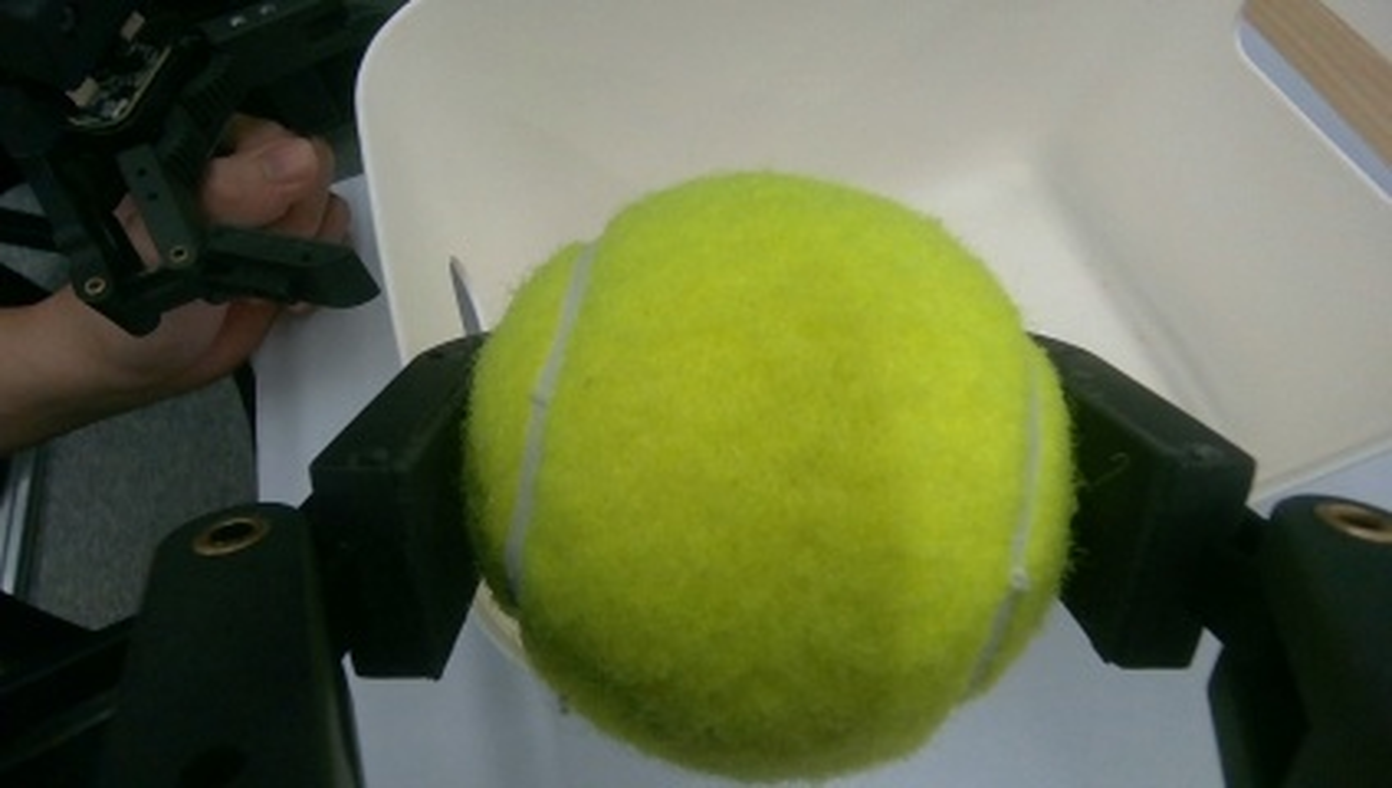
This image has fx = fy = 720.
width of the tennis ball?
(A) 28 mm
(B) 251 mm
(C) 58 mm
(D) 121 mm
(C)
